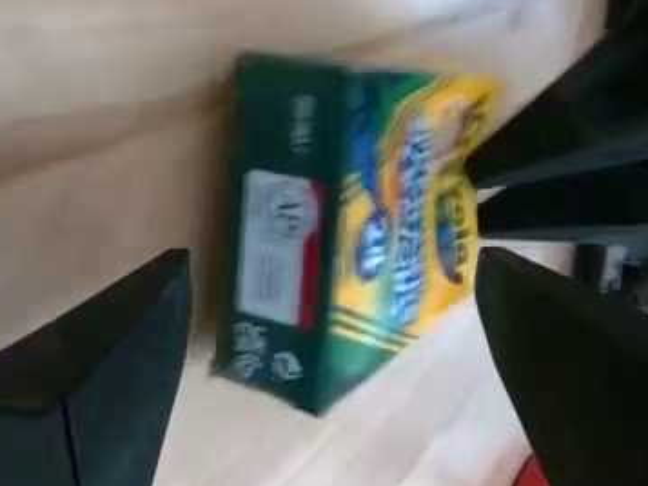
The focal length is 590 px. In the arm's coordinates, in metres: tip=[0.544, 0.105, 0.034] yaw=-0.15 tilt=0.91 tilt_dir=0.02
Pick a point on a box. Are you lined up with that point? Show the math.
Box: at (353, 209)
Where the gripper would land if it went straight down: (233, 241)
Offset right in the picture: about 0.016 m
Offset up in the picture: about 0.006 m
Picture right, in the arm's axes = (cos(yaw), sin(yaw)) = (cos(-0.15), sin(-0.15)) = (0.989, -0.149)
Picture up, in the arm's axes = (-sin(yaw), cos(yaw)) = (0.149, 0.989)
Move = offset right * picture right + offset up * picture up = 0.016 * (0.989, -0.149) + 0.006 * (0.149, 0.989) = (0.017, 0.004) m
Target = tip + move = (0.544, 0.105) + (0.017, 0.004) = (0.561, 0.109) m
Distance to move = sqrt(0.017^2 + 0.004^2) = 0.017 m
Lined up (within 0.02 m)? 0.017 < 0.02, so yes
